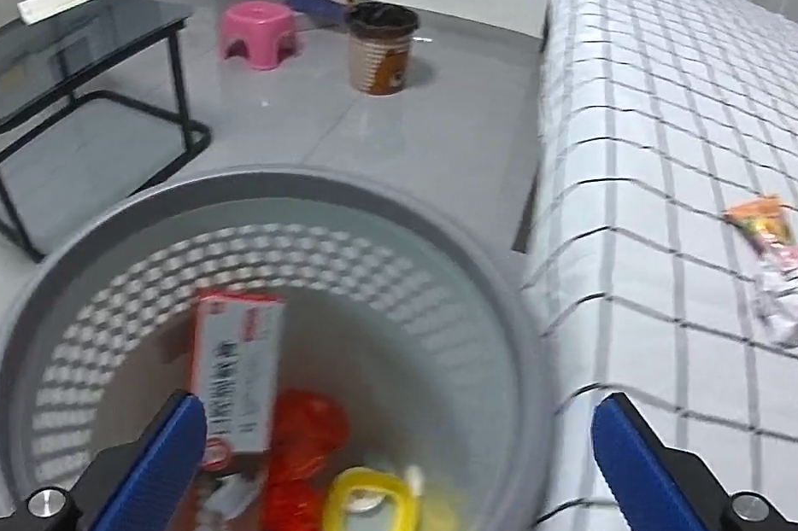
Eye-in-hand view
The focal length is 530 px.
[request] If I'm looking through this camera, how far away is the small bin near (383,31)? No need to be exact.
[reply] It's 1.61 metres away.
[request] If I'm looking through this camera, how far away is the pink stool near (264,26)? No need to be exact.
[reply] It's 1.76 metres away.
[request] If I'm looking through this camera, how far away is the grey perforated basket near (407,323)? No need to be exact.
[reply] It's 0.33 metres away.
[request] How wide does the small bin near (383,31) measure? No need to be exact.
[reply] About 0.21 metres.
